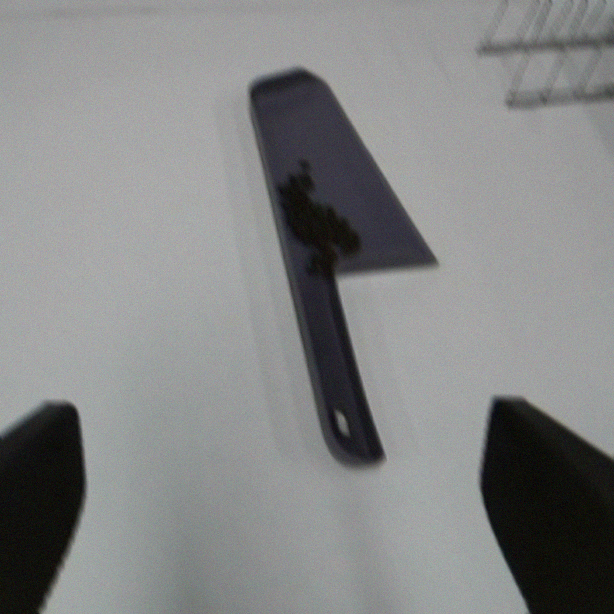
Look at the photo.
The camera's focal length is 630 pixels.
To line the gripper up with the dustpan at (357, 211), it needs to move sixty-five millimetres to the right.
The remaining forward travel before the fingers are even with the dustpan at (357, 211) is three hundred eighty-three millimetres.
